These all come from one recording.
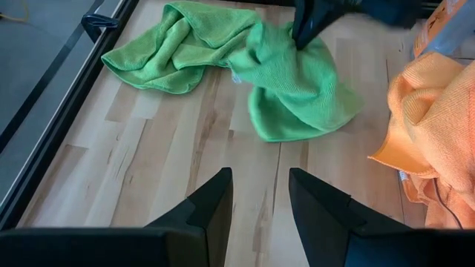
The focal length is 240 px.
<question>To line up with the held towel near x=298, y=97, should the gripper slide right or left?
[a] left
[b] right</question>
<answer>b</answer>
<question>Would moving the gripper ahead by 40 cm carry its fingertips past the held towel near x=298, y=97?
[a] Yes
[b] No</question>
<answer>a</answer>
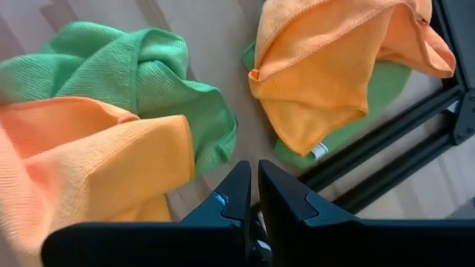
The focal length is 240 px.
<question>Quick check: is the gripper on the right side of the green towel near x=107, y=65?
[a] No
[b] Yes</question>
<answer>b</answer>
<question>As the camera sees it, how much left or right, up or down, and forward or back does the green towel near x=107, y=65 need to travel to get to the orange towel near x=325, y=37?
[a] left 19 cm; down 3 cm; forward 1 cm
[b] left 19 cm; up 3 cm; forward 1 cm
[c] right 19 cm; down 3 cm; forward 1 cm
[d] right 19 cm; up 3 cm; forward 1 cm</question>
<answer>d</answer>
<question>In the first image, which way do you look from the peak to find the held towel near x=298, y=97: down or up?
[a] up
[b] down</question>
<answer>b</answer>
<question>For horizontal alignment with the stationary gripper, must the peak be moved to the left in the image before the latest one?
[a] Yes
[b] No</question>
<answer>a</answer>
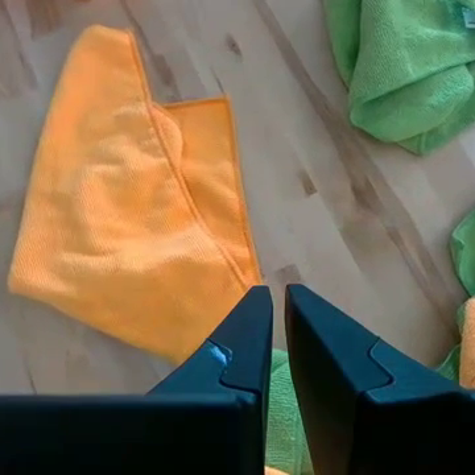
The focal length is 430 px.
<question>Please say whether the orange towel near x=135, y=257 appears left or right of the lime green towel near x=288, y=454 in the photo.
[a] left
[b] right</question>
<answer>a</answer>
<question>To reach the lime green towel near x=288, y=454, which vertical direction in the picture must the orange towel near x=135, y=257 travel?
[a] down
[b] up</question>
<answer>a</answer>
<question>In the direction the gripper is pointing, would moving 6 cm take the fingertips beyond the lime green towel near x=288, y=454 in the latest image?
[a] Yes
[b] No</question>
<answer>b</answer>
